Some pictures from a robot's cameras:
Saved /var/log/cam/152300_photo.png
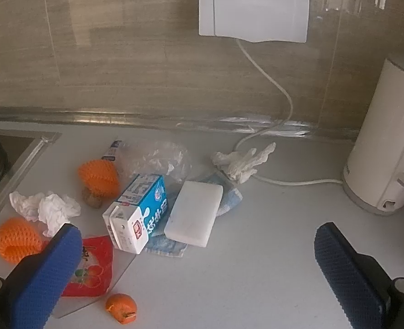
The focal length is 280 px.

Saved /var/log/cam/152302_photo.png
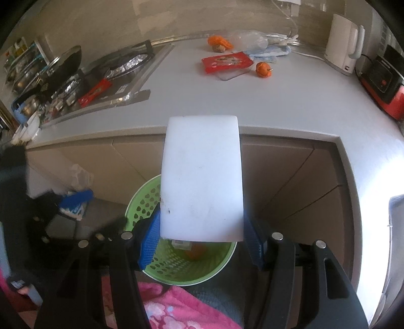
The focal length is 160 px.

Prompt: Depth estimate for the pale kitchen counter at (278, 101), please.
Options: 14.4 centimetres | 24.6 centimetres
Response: 24.6 centimetres

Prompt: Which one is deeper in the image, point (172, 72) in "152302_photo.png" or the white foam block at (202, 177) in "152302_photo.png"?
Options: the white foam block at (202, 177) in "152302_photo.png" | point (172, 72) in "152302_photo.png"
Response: point (172, 72) in "152302_photo.png"

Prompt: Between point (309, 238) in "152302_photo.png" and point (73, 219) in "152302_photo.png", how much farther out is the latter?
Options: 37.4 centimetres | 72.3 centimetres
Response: 72.3 centimetres

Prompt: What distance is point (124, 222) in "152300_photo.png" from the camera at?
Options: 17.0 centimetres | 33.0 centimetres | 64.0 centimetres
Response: 33.0 centimetres

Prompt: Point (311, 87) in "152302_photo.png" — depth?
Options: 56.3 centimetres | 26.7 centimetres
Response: 26.7 centimetres

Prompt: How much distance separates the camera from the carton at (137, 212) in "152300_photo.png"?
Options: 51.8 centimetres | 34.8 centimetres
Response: 34.8 centimetres

